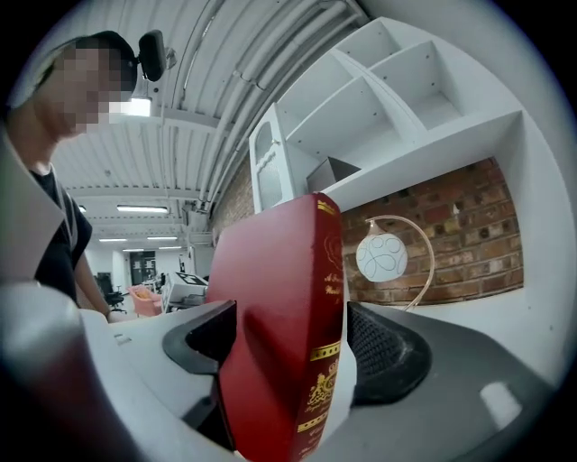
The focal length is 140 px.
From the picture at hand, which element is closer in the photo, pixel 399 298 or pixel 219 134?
pixel 399 298

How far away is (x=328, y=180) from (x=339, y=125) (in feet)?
1.02

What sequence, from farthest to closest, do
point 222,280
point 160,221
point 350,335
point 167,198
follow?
point 160,221
point 167,198
point 222,280
point 350,335

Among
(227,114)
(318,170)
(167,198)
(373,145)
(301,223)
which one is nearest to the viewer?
(301,223)

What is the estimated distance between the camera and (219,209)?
2.84m

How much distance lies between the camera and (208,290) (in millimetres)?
163

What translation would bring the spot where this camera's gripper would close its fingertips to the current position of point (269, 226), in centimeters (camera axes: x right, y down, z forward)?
(-1.1, -5.9, 2.0)

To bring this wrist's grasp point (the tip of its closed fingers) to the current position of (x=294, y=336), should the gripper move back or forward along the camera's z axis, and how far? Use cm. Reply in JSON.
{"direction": "back", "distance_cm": 2.2}

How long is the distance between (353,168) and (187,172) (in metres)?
3.00

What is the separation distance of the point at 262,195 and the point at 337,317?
0.64 metres

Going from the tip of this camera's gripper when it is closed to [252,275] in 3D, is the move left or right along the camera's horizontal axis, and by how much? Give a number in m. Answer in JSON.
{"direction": "left", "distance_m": 0.026}

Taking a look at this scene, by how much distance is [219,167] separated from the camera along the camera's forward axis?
1.77 meters

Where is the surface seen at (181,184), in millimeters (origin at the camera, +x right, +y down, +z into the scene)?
(-2377, -1094, 2492)

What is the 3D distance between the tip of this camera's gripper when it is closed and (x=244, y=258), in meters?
0.05

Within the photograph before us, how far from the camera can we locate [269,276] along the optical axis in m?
0.11

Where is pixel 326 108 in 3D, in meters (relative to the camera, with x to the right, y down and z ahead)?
(0.138, -0.451, 0.382)

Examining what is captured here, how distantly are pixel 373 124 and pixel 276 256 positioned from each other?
0.69 meters

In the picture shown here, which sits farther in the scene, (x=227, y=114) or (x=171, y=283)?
(x=227, y=114)

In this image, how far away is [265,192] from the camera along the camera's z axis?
631mm

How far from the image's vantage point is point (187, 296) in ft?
0.57

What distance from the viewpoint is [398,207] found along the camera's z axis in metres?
0.46

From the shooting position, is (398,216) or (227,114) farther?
(227,114)

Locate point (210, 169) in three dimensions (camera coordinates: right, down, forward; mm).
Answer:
(-1174, -972, 1785)

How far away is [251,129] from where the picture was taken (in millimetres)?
1279

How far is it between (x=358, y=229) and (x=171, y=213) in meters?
4.59

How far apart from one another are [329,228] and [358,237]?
570mm

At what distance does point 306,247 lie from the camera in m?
0.10
